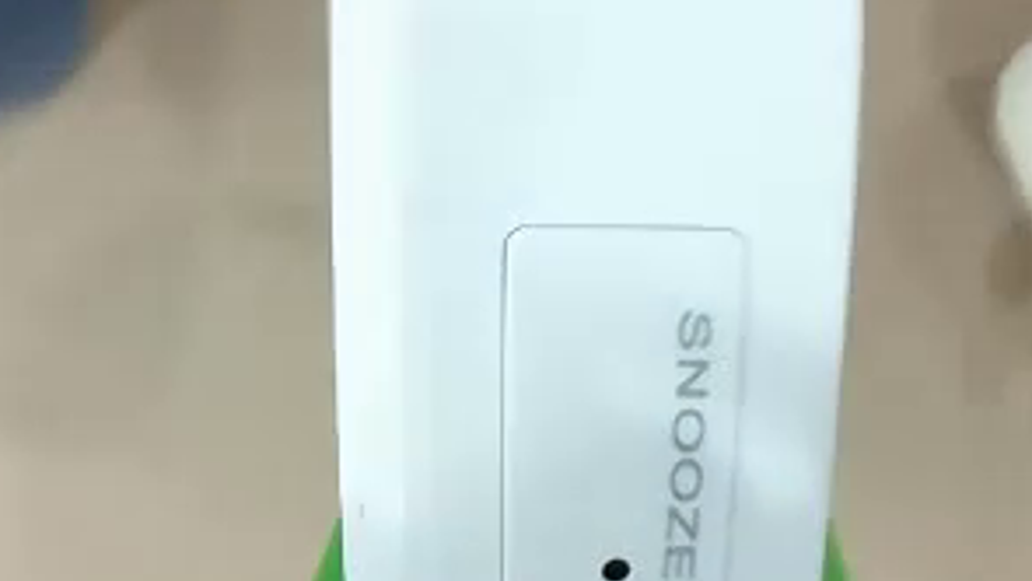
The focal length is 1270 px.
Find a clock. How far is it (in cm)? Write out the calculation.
Location: (592, 449)
Opposite edges: (341, 420), (834, 420)
Size in the image = 834 - 341 = 493 px
Physical size ~ 4.4 cm
Depth = focal length * physical size / size in the image = 1270 * 4.4 / 493 = 11.3 cm
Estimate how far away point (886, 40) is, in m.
0.261
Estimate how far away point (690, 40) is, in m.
0.103
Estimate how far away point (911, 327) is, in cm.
27.6
